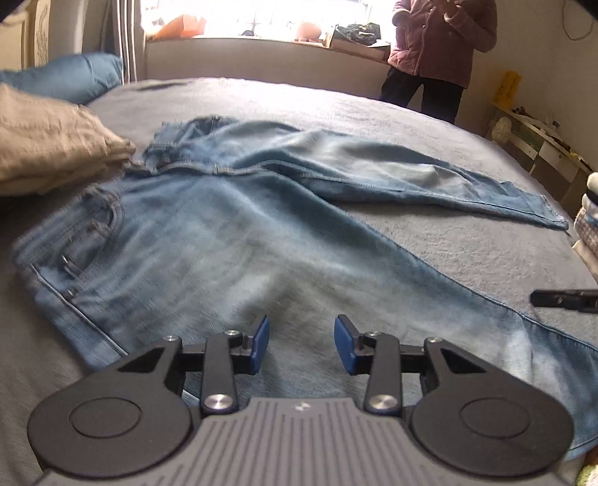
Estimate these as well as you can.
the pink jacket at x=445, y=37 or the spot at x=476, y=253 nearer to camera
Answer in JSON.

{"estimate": "spot at x=476, y=253"}

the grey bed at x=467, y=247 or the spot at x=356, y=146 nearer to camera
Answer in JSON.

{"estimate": "grey bed at x=467, y=247"}

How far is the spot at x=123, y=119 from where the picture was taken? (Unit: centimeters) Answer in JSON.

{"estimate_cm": 43.2}

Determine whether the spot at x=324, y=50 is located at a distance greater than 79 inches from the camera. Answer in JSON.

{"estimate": false}

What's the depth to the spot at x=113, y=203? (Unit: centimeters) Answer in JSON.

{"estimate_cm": 21.4}

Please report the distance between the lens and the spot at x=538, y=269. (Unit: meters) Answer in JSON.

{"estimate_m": 0.298}

